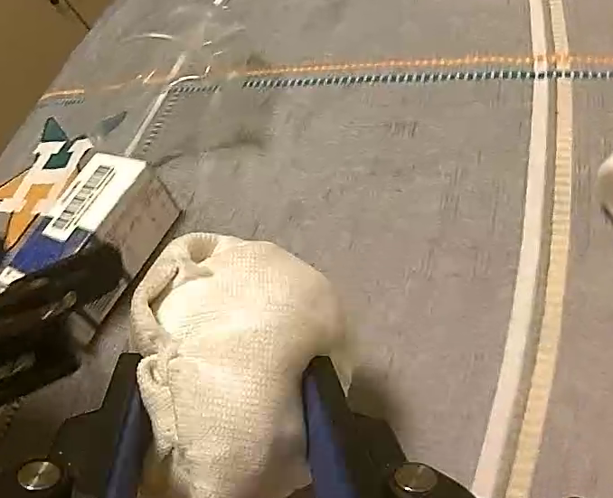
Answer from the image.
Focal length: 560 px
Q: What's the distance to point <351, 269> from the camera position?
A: Roughly 0.204 metres.
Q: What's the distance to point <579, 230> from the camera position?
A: Roughly 0.178 metres.
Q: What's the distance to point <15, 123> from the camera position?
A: Roughly 0.957 metres.
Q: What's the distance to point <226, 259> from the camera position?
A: Roughly 0.127 metres.
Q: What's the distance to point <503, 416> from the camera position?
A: Roughly 0.156 metres.
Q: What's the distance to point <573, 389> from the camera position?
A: Roughly 0.152 metres.
